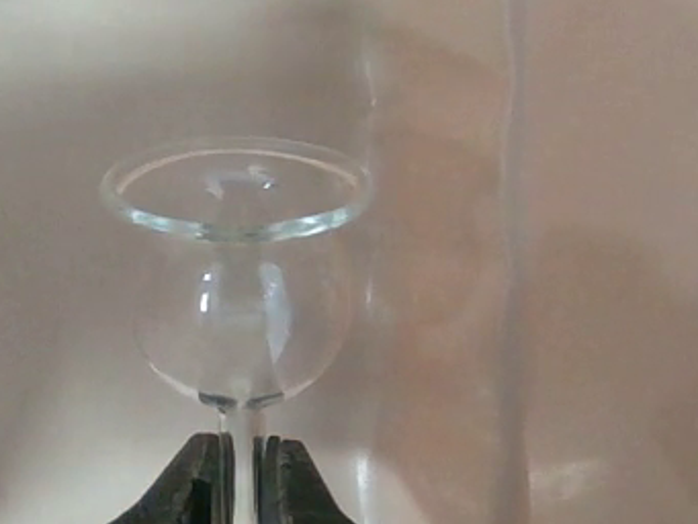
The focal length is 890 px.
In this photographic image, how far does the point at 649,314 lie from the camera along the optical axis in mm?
124

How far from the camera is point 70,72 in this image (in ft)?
0.524

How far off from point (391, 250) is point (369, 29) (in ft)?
0.140

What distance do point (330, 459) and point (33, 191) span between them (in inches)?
3.16

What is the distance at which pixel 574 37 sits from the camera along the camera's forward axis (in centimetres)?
13.7

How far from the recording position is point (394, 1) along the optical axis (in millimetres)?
174

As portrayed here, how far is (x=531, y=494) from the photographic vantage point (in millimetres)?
155

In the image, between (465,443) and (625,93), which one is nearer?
(625,93)

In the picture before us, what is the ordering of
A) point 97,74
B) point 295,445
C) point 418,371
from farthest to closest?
point 418,371 > point 97,74 > point 295,445

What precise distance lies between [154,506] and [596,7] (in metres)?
0.092

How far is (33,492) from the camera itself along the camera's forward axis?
0.165 meters

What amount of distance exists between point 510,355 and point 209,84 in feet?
0.244

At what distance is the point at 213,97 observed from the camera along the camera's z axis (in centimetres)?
16.8

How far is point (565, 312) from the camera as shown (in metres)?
0.143

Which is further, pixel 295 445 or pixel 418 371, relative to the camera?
pixel 418 371

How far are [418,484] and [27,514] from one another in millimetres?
79

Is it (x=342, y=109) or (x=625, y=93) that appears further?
(x=342, y=109)

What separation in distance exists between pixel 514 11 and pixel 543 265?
0.135 ft

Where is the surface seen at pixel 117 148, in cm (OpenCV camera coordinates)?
(-4.3, -2.1, 16.4)

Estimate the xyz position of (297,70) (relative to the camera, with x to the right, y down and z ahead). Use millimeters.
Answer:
(-10, -36, 173)

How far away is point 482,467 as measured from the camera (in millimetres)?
169

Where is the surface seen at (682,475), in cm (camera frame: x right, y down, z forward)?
(4.5, 2.9, 12.0)

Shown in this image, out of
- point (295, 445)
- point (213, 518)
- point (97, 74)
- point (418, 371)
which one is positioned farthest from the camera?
point (418, 371)
